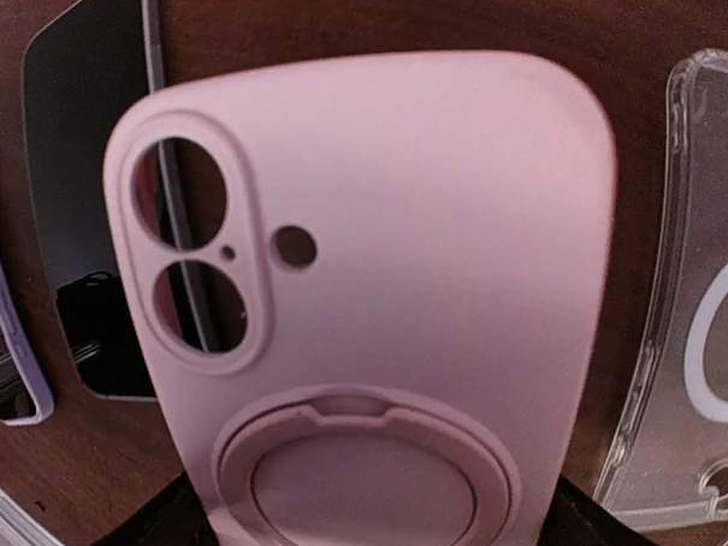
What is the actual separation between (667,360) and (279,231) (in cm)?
10.5

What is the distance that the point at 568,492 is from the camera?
0.071 metres

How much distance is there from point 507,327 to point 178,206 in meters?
0.095

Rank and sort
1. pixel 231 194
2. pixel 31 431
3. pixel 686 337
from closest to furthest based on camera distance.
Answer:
pixel 231 194 → pixel 686 337 → pixel 31 431

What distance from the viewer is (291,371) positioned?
0.058 meters

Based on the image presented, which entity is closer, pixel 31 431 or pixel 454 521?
pixel 454 521

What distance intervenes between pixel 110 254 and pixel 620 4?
0.168 meters

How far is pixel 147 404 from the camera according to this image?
0.457 feet

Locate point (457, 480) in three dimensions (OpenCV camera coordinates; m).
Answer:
(0.016, 0.035, 0.062)

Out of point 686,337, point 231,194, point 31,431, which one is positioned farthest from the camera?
point 31,431

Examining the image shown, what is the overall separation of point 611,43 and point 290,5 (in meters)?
0.086

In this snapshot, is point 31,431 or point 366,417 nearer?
point 366,417

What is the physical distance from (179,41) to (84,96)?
39mm

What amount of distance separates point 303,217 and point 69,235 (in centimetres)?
11.8

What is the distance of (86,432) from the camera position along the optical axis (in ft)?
0.513

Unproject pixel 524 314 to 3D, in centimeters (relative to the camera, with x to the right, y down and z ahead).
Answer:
(2.1, 0.6, 5.2)

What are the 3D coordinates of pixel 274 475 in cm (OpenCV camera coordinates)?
(-1.6, 3.7, 6.8)

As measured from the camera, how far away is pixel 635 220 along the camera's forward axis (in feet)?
0.291

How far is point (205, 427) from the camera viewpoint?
65 mm

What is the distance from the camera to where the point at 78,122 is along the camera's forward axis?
0.355ft

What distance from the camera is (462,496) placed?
0.063 metres

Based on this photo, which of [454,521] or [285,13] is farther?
[285,13]

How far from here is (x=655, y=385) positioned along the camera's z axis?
0.299ft
